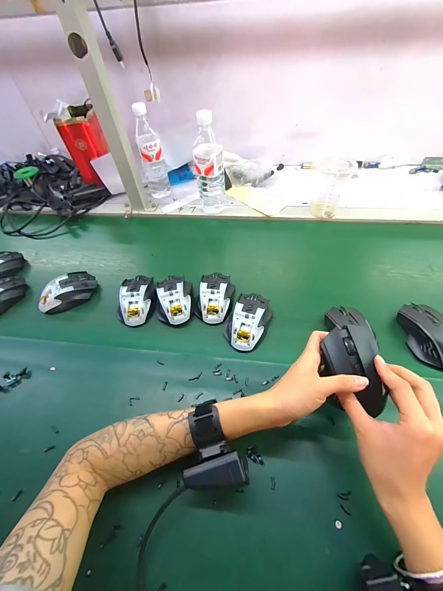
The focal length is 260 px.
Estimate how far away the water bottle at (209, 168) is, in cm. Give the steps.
Edges: (205, 108), (212, 213)
Actual size ≈ 25.4 cm
Size in the image = √((212 − 205)² + (213 − 108)²) = 105 px
Distance from the camera = focal length × actual size / size in the image = 260 × 25.4 / 105 = 62.9 cm
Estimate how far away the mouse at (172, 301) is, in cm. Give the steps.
Edges: (174, 275), (174, 326)
Actual size ≈ 10.0 cm
Size in the image = 326 − 275 = 51 px
Distance from the camera = focal length × actual size / size in the image = 260 × 10.0 / 51 = 51.0 cm
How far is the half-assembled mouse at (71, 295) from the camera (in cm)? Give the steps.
Edges: (37, 305), (96, 279)
Actual size ≈ 13.5 cm
Size in the image = √((96 − 37)² + (305 − 279)²) = 64 px
Distance from the camera = focal length × actual size / size in the image = 260 × 13.5 / 64 = 54.8 cm
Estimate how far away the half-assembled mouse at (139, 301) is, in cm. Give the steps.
Edges: (137, 275), (136, 326)
Actual size ≈ 10.2 cm
Size in the image = √((137 − 136)² + (326 − 275)²) = 51 px
Distance from the camera = focal length × actual size / size in the image = 260 × 10.2 / 51 = 52.0 cm
